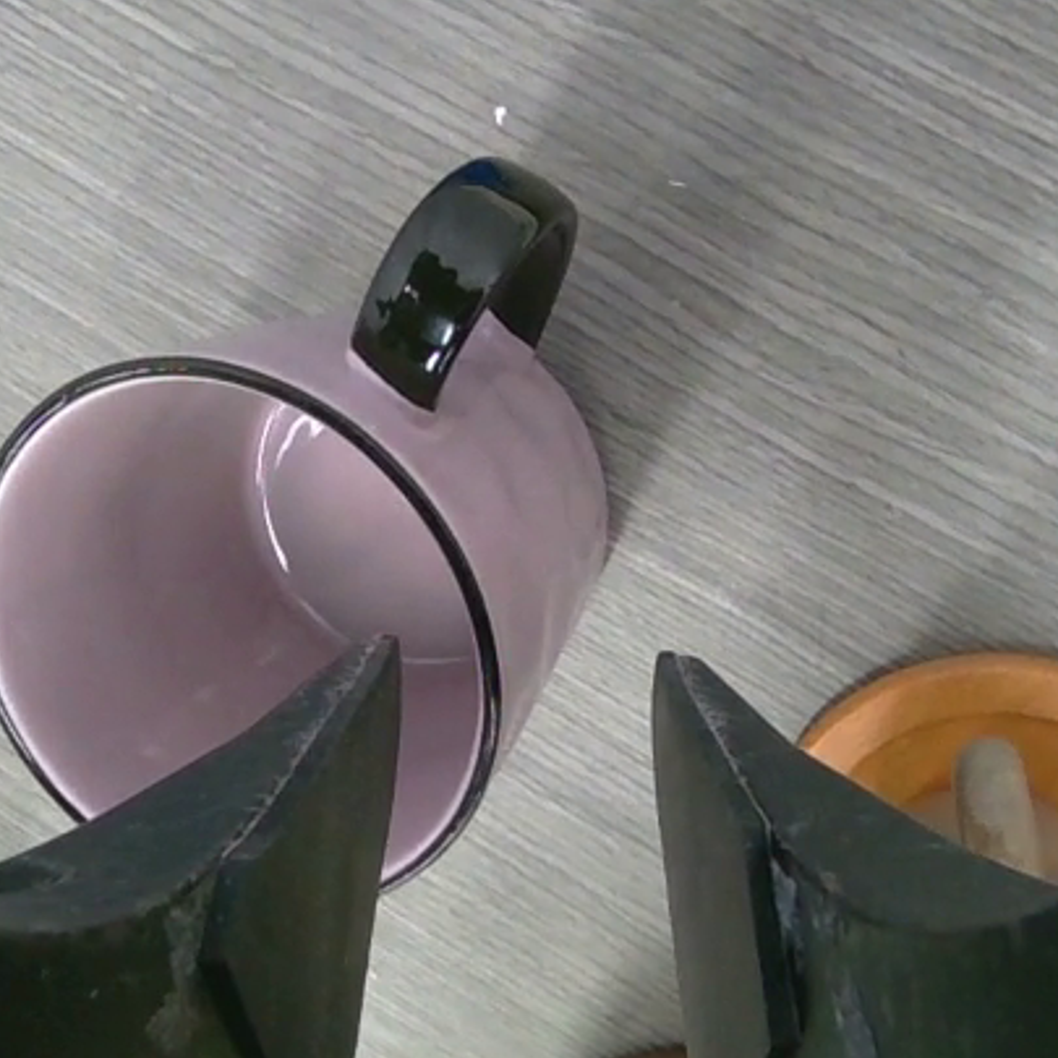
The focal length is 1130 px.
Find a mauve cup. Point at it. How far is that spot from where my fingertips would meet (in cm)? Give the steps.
Where the fingertips would meet: pixel (516, 672), depth ≈ 14.9 cm
Mauve cup: pixel (306, 489), depth ≈ 24.9 cm
Ahead = object depth − fingertip depth = 24.9 − 14.9 = 10.0 cm
Right of the fingertips ≈ -4.8 cm
Down from the fingertips ≈ -2.9 cm
Total distance = √(ahead² + right² + down²) = √(10.0² + (-4.8)² + (-2.9)²) = 11.5 cm
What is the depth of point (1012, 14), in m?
0.186
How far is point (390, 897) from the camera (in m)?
0.284
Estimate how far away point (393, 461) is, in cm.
14.8
